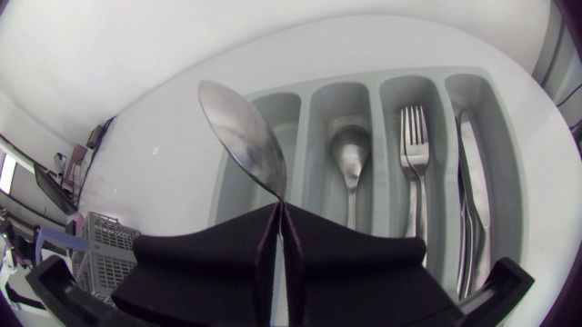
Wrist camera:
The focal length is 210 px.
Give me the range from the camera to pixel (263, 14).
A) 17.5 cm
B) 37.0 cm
B)
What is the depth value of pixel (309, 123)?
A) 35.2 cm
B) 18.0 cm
B)
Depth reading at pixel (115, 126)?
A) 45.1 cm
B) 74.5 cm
B)
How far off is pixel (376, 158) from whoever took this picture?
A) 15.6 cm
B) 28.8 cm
A)
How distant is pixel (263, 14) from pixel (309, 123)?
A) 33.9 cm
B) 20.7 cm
A)
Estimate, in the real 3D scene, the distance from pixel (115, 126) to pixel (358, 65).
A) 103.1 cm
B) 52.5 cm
A)
